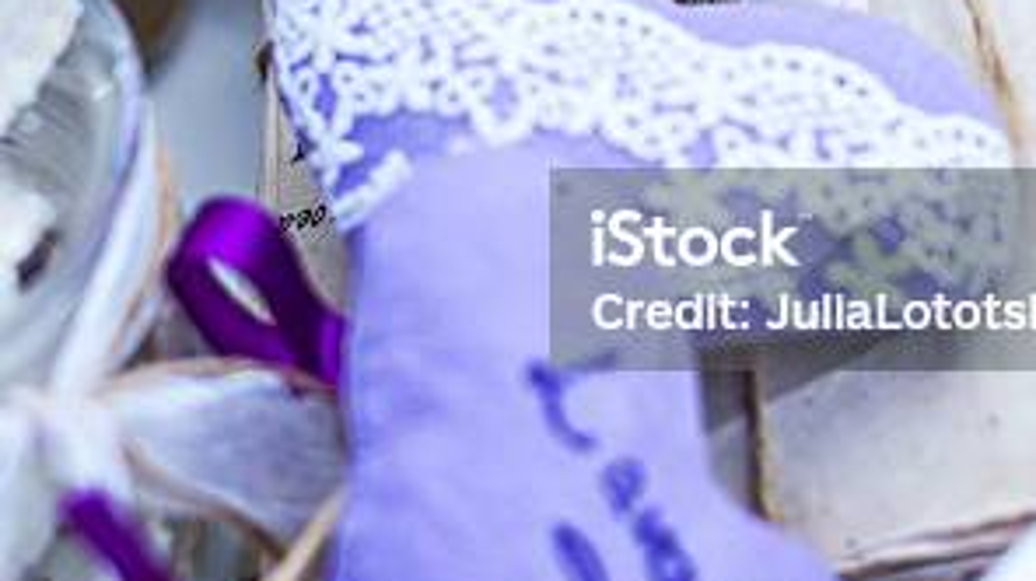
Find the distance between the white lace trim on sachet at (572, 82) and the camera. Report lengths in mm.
Around 577 mm.

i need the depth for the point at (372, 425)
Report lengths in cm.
54.7 cm, roughly.

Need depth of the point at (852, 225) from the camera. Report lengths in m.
The camera is 0.576 m from the point at (852, 225).

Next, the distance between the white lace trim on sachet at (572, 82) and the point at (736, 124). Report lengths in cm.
Approximately 2.5 cm.

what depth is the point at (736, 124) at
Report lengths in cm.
Estimated at 57.6 cm.

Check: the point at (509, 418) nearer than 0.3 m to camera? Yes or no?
No

